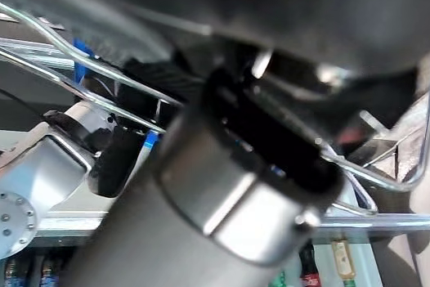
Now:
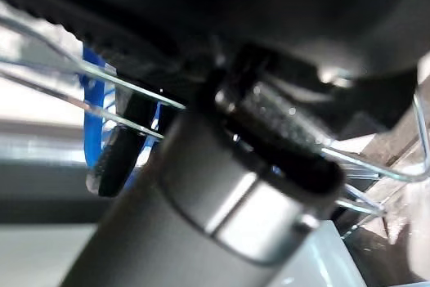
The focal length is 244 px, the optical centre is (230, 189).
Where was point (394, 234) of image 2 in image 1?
[403, 174]
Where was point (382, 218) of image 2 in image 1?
[395, 158]
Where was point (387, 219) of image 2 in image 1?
[400, 159]
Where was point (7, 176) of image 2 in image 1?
[39, 75]
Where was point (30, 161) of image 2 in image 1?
[59, 61]
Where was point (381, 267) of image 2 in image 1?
[382, 203]
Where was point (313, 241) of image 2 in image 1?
hidden
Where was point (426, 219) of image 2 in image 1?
out of view
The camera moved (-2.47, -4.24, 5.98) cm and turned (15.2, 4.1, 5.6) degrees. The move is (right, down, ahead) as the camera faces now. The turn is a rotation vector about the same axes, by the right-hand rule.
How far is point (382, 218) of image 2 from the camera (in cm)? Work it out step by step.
Same point in image 1: (395, 158)
Lens distortion: small
Without the rotation = (395, 158) rotated by (-15.2, -4.1, -5.6) degrees = (369, 209)
Shift in x = 369 - 382 = -13 px
Pixels from centre = 369 - 230 = 139 px
Depth = (focal length · move right - pixels from centre · move ahead) / shift = (244 · (-2.47) - 139 · 5.98) / (-13) = (-602.68 - 831.22) / (-13) = -1433.9 / (-13) = 110.3 cm
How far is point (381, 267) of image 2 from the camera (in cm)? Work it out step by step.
Same point in image 1: (382, 203)
Lens distortion: small
Without the rotation = (382, 203) rotated by (-15.2, -4.1, -5.6) degrees = (368, 254)
Shift in x = 368 - 381 = -13 px
Pixels from centre = 368 - 230 = 138 px
Depth = (focal length · move right - pixels from centre · move ahead) / shift = (244 · (-2.47) - 138 · 5.98) / (-13) = (-602.68 - 825.24) / (-13) = -1427.92 / (-13) = 109.8 cm
